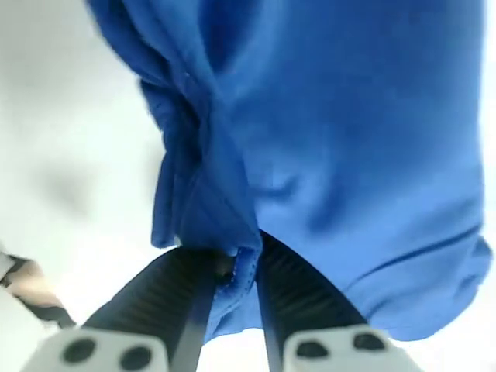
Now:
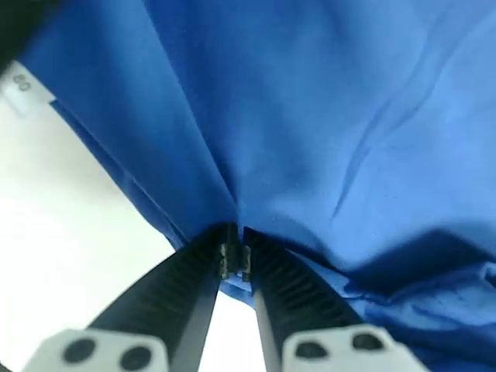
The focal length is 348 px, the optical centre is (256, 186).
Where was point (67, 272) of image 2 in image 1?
out of view
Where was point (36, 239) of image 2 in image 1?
out of view
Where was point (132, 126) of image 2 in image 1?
out of view
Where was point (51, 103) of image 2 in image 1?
out of view
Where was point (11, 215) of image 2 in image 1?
out of view
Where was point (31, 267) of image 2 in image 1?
out of view
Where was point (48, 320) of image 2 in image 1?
out of view
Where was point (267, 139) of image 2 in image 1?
out of view
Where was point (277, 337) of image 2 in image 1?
on the gripper
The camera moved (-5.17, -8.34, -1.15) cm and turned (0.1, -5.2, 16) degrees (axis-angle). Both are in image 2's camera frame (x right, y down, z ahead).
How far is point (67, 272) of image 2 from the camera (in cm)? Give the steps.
In image 1: out of view, so can't triangulate
Estimated depth: about 14.9 cm
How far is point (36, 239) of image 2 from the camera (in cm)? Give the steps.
In image 1: out of view, so can't triangulate
Estimated depth: about 14.0 cm
